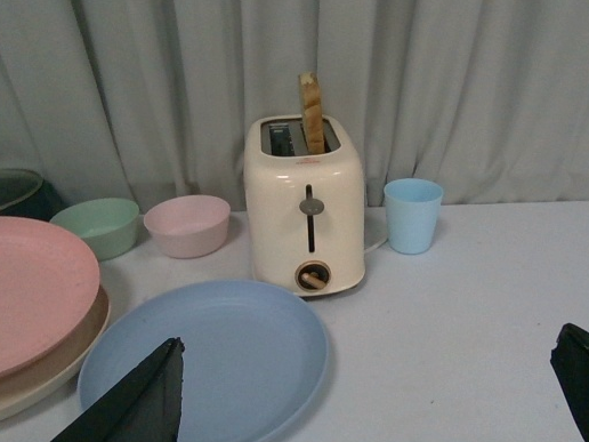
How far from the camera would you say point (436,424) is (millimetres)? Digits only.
377
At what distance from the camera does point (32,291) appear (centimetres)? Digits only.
48.4
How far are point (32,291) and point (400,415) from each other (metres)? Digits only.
0.392
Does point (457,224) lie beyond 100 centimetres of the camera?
No
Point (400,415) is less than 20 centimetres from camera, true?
No
